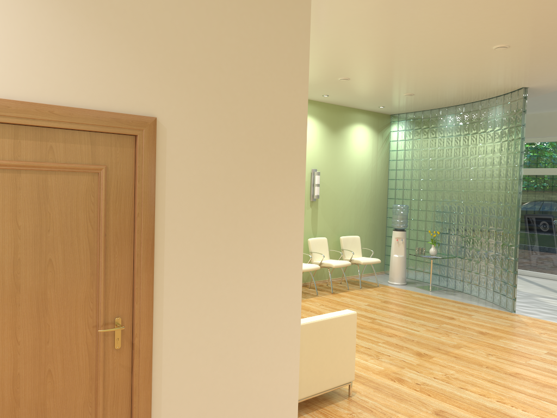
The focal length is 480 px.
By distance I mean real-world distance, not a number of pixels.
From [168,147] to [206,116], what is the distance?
282mm

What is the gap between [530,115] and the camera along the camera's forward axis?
1038cm

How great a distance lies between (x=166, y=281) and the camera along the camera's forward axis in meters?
2.50

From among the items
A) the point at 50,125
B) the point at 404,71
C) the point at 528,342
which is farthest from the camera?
the point at 404,71

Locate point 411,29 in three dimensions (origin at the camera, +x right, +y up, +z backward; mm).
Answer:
(1290, 1739, -4679)

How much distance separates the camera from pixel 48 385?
7.11ft

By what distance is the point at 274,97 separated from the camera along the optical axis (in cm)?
289

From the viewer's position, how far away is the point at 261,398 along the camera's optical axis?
2.95m

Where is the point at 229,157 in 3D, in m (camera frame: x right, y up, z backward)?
(-0.27, 0.29, -2.71)

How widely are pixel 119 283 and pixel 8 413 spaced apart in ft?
2.31

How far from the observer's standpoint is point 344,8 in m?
4.18

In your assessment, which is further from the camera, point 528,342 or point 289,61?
point 528,342

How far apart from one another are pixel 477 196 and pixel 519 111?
1649 mm

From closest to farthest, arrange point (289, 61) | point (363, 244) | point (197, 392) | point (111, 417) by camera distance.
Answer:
point (111, 417), point (197, 392), point (289, 61), point (363, 244)

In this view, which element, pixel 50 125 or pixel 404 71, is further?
pixel 404 71

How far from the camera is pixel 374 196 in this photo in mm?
9911

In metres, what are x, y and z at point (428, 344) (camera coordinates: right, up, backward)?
(1.75, -1.58, -5.63)

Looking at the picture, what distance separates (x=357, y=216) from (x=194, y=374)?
7293 millimetres

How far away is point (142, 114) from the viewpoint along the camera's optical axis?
93.1 inches

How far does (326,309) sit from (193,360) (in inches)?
183

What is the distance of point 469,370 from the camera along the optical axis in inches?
191

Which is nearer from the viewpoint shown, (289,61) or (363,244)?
(289,61)

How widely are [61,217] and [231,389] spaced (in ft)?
4.55
